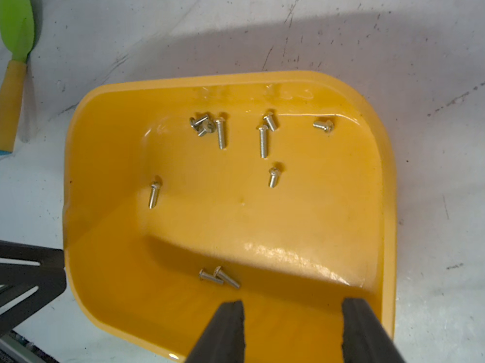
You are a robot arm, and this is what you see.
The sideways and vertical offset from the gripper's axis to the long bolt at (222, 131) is 0.058 m to the left and 0.031 m down.
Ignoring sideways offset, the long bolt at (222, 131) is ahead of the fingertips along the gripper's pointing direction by 0.181 m.
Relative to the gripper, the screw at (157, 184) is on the left.
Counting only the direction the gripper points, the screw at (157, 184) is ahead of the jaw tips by 0.188 m.
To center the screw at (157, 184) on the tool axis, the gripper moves 0.124 m to the left and 0.086 m down.
